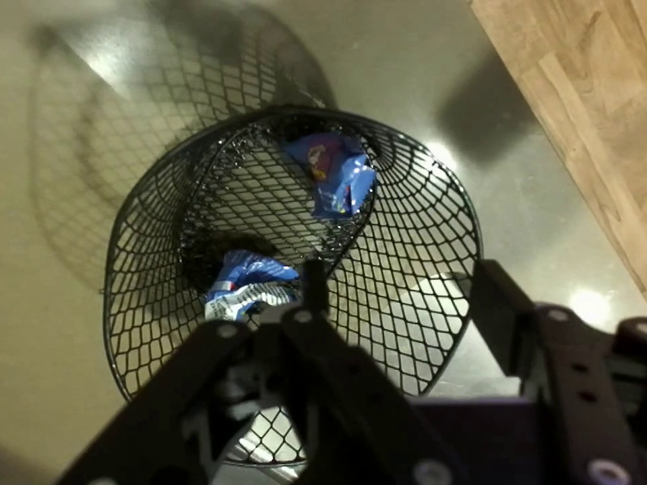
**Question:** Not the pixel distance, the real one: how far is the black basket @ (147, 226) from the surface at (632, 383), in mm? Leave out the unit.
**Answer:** 251

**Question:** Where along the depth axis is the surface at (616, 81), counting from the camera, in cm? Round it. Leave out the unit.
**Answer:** 105

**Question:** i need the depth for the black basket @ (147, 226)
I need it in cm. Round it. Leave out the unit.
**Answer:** 29

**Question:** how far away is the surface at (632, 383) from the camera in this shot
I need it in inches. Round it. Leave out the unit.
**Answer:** 5

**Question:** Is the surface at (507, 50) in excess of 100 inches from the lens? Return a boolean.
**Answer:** false

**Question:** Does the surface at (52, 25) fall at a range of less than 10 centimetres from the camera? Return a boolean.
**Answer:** false

